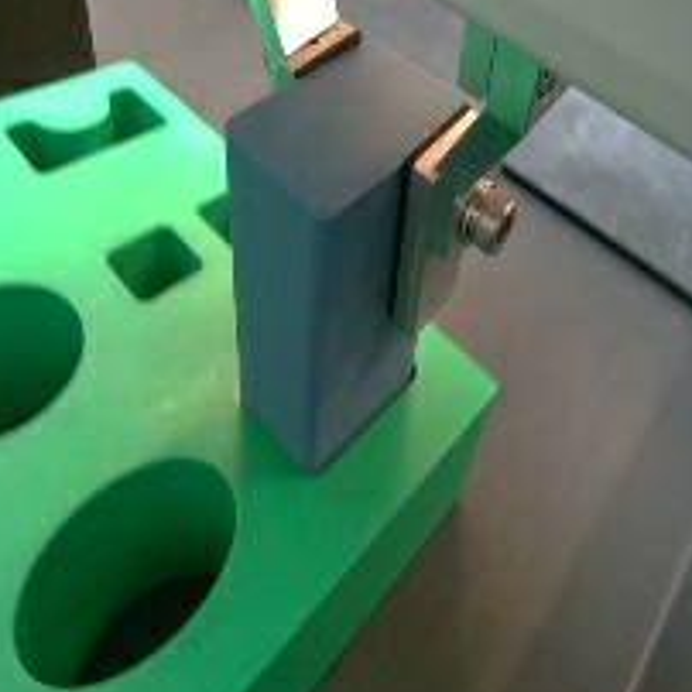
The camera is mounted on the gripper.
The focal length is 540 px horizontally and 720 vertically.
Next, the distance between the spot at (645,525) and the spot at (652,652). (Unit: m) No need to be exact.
0.04 meters
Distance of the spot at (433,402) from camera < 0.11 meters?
nope
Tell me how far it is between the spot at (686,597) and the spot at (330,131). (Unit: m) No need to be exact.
0.19 meters
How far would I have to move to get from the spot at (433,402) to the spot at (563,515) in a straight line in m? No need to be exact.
0.08 meters
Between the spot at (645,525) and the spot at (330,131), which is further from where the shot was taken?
the spot at (645,525)
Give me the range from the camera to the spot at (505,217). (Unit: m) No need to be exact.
0.11 meters
